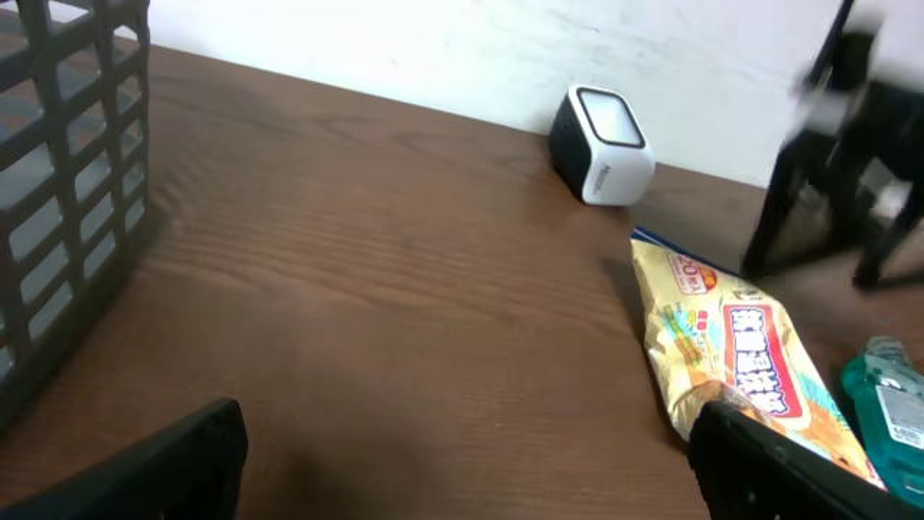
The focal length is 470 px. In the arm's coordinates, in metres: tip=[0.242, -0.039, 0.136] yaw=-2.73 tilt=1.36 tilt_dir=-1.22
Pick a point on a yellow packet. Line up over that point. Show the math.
Yellow packet: pixel (724, 345)
Where the gripper would land: below the picture
Gap right in the picture ≈ 0.218 m
Gap up in the picture ≈ 0.162 m
Picture right, in the arm's axes = (cos(yaw), sin(yaw)) = (cos(-2.73), sin(-2.73)) = (-0.916, -0.400)
Picture up, in the arm's axes = (-sin(yaw), cos(yaw)) = (0.400, -0.916)
Move = gap right · picture right + gap up · picture up = 0.218 · (-0.916, -0.400) + 0.162 · (0.400, -0.916) = (-0.135, -0.236) m
New position = tip + move = (0.242, -0.039) + (-0.135, -0.236) = (0.107, -0.275) m
Distance to move = √((-0.135)² + (-0.236)²) = 0.272 m
Lined up before moving (within 0.02 m)? 0.272 ≥ 0.02, so no
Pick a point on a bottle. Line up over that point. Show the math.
Bottle: pixel (881, 380)
Where the gripper would land: below the picture
Gap right in the picture ≈ 0.359 m
Gap up in the picture ≈ 0.164 m
Picture right, in the arm's axes = (cos(yaw), sin(yaw)) = (cos(-2.73), sin(-2.73)) = (-0.916, -0.400)
Picture up, in the arm's axes = (-sin(yaw), cos(yaw)) = (0.400, -0.916)
Move = gap right · picture right + gap up · picture up = 0.359 · (-0.916, -0.400) + 0.164 · (0.400, -0.916) = (-0.263, -0.294) m
New position = tip + move = (0.242, -0.039) + (-0.263, -0.294) = (-0.021, -0.333) m
Distance to move = √((-0.263)² + (-0.294)²) = 0.394 m
Lined up before moving (within 0.02 m)? 0.394 ≥ 0.02, so no
